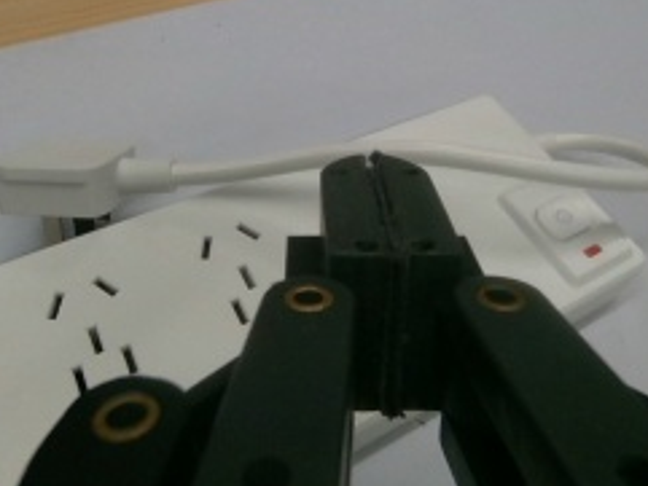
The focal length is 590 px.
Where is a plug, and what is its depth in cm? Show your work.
Location: (55, 178)
Endpoints: (63, 143), (63, 216)
Span in the image = 216 - 143 = 73 px
Physical span ≈ 2.3 cm
Distance from the camera = focal length * physical span / span in the image = 590 * 2.3 / 73 = 18.6 cm
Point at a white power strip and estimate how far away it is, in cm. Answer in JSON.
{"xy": [125, 302], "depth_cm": 16.1}
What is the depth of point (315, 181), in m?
0.194
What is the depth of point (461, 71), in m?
0.275
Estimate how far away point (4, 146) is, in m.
0.223
